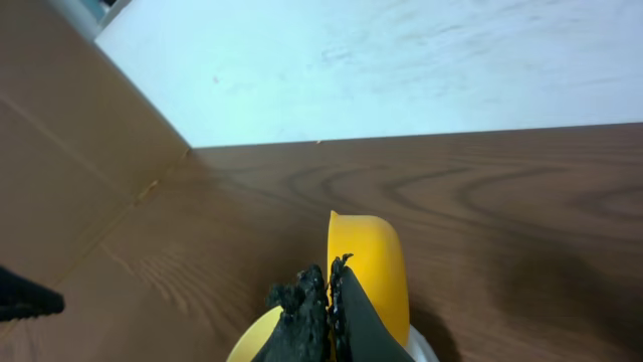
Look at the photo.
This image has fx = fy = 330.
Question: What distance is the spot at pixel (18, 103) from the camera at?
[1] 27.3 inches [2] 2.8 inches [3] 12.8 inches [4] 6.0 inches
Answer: 1

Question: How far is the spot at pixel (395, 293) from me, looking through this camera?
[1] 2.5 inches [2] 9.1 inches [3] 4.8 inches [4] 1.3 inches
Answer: 3

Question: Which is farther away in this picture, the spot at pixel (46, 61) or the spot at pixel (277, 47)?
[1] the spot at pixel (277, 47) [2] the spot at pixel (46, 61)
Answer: 2

